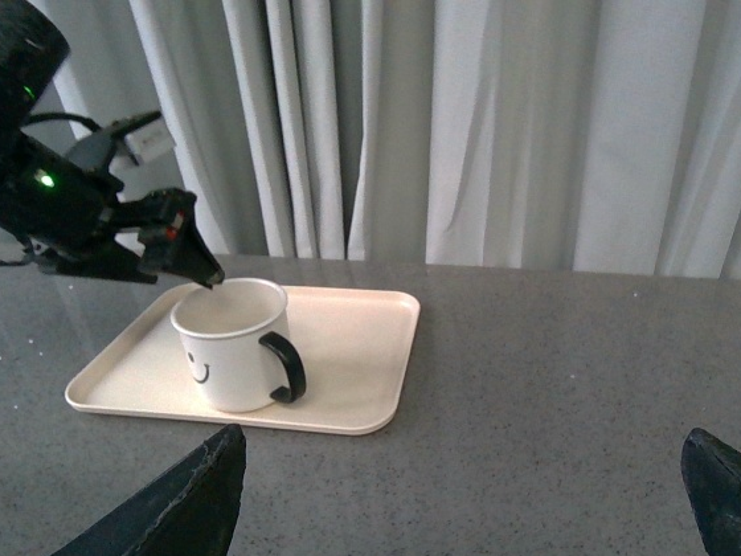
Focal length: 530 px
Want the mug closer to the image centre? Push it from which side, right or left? left
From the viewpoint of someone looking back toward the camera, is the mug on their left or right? right
